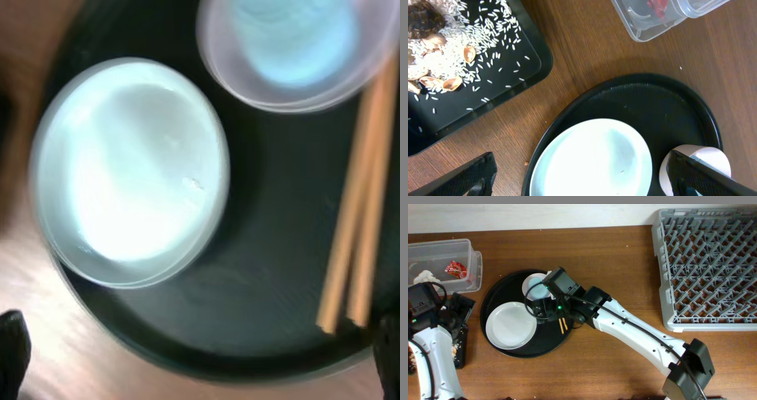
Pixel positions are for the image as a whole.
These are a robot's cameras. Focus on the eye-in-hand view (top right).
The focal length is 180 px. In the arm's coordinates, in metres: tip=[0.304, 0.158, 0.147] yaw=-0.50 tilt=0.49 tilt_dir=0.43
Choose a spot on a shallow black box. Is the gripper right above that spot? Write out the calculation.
Shallow black box: pixel (526, 76)
Where the gripper would land: (548, 115)
Gap right in the picture: about -0.028 m
Gap up in the picture: about 0.052 m
Picture right, in the arm's axes = (cos(yaw), sin(yaw)) = (cos(-0.50), sin(-0.50)) = (0.878, -0.479)
Picture up, in the arm's axes = (-sin(yaw), cos(yaw)) = (0.479, 0.878)
Move = gap right * picture right + gap up * picture up = -0.028 * (0.878, -0.479) + 0.052 * (0.479, 0.878) = (0.000, 0.059) m
Goal = tip + move = (0.304, 0.158) + (0.000, 0.059) = (0.304, 0.217) m
Length of the move = sqrt(0.000^2 + 0.059^2) = 0.059 m
Lined up (within 0.02 m)? 0.059 >= 0.02, so no
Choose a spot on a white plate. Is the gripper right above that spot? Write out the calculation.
White plate: pixel (593, 158)
Where the gripper would land: (548, 115)
Gap right in the picture: about 0.067 m
Gap up in the picture: about -0.068 m
Picture right, in the arm's axes = (cos(yaw), sin(yaw)) = (cos(-0.50), sin(-0.50)) = (0.878, -0.479)
Picture up, in the arm's axes = (-sin(yaw), cos(yaw)) = (0.479, 0.878)
Move = gap right * picture right + gap up * picture up = 0.067 * (0.878, -0.479) + (-0.068) * (0.479, 0.878) = (0.026, -0.092) m
Goal = tip + move = (0.304, 0.158) + (0.026, -0.092) = (0.330, 0.066) m
Length of the move = sqrt(0.026^2 + (-0.092)^2) = 0.096 m
Lined up (within 0.02 m)? 0.096 >= 0.02, so no
